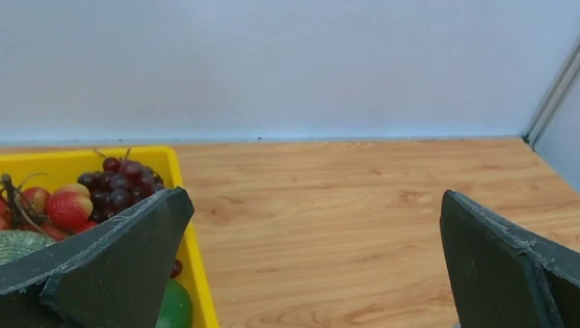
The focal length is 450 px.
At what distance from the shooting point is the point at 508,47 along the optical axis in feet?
2.656

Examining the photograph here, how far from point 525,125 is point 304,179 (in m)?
0.572

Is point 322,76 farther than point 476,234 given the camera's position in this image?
Yes

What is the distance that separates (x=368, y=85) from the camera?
0.781m

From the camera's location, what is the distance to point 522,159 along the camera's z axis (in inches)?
34.60

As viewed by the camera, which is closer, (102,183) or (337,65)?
(102,183)

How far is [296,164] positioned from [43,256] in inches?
25.48

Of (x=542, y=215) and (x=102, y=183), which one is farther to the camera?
(x=542, y=215)

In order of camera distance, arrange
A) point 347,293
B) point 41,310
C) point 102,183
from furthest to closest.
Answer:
point 347,293, point 102,183, point 41,310

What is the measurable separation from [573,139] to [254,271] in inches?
29.13

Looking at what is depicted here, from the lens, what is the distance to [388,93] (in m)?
0.804

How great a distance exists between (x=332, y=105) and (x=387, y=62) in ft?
0.394

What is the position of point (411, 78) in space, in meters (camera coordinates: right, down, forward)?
(0.220, -0.156, 0.798)

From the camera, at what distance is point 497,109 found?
909mm

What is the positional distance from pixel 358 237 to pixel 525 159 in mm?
469

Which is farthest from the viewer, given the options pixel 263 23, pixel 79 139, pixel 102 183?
pixel 79 139

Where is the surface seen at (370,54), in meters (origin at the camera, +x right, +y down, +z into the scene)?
(0.136, -0.184, 0.742)

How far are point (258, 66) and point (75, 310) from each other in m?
0.644

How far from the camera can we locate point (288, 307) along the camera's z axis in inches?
20.61

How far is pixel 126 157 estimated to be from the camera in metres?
0.539

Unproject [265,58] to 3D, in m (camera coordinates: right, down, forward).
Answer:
(-0.037, -0.164, 0.696)

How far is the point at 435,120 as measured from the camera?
88.1cm

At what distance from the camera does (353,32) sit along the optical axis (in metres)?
0.705
